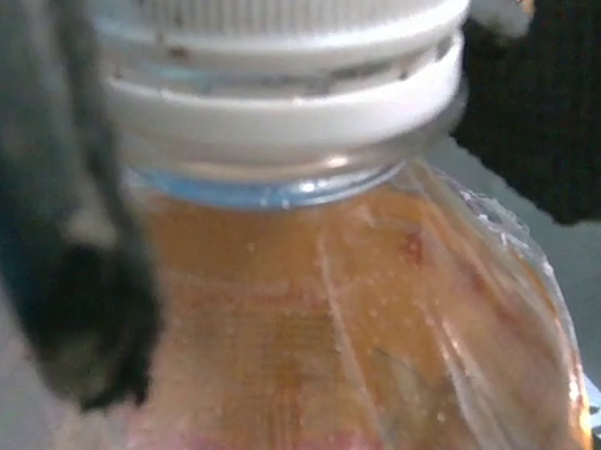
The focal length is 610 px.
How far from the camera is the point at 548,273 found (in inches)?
16.20

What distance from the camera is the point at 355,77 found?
0.124 feet

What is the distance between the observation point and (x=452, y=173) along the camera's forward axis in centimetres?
52.8

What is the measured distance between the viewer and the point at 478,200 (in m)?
0.49

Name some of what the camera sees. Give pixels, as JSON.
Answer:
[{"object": "amber bottle", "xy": [263, 386]}]

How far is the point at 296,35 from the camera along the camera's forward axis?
35 millimetres

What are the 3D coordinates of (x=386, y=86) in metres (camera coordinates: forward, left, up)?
(0.039, -0.006, 0.009)

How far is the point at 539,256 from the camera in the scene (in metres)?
0.42

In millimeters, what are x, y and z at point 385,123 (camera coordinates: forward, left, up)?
(41, -6, 7)

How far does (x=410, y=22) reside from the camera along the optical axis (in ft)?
0.12

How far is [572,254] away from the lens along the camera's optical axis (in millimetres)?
438
